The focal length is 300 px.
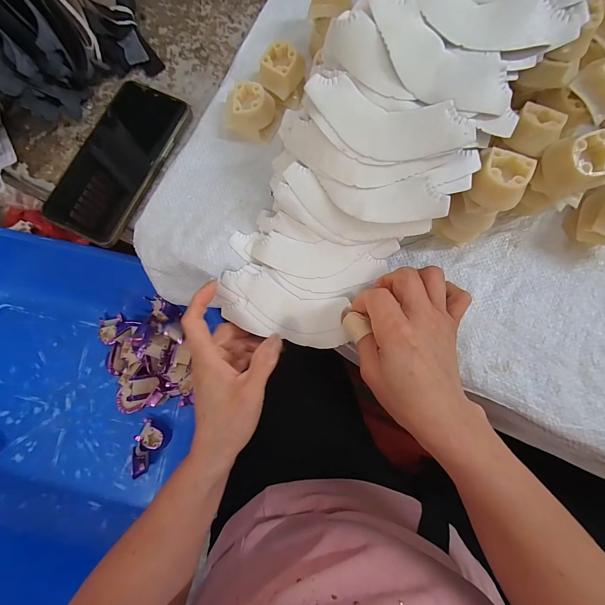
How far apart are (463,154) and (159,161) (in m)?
0.266

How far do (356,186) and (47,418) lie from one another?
2.075 feet

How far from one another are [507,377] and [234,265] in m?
0.257

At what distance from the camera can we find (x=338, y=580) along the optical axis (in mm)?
219

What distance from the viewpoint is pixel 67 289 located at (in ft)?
1.735

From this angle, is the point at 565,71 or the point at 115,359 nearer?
the point at 565,71

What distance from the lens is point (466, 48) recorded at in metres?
0.196

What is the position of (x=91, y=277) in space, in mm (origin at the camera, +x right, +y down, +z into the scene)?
(-366, -44, 522)

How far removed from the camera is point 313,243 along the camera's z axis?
0.263m

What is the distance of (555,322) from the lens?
26.4 centimetres

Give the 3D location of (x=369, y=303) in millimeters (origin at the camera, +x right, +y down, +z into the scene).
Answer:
(49, 1, 221)

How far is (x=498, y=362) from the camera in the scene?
260 mm

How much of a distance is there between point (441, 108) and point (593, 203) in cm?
17.0

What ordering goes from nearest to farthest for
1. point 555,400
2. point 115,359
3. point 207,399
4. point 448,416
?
point 448,416 < point 207,399 < point 555,400 < point 115,359

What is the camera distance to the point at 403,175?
21.9cm

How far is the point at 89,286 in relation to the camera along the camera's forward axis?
0.526 meters

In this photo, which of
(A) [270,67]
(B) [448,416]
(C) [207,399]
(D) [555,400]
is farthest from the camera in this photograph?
(A) [270,67]

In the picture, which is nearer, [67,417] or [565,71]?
[565,71]

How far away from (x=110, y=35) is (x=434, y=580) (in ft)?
1.897

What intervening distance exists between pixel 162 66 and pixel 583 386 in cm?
50.6

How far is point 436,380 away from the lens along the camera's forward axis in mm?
203

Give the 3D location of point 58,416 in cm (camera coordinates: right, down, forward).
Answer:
(-42.0, 19.6, 51.9)

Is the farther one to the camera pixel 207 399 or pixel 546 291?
pixel 546 291
